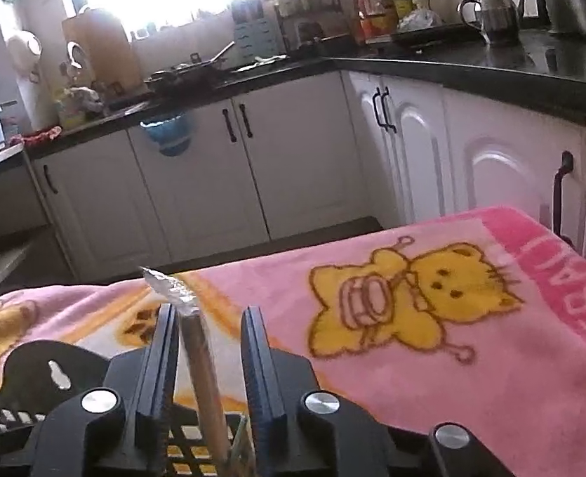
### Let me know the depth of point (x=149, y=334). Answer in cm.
The depth is 44.8 cm.

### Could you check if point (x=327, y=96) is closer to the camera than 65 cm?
no

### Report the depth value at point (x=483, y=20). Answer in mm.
I'd say 840 mm.

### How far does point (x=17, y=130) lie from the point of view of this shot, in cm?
About 153.1 cm.

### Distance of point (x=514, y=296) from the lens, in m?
The depth is 0.371 m.

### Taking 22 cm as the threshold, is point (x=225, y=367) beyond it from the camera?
yes

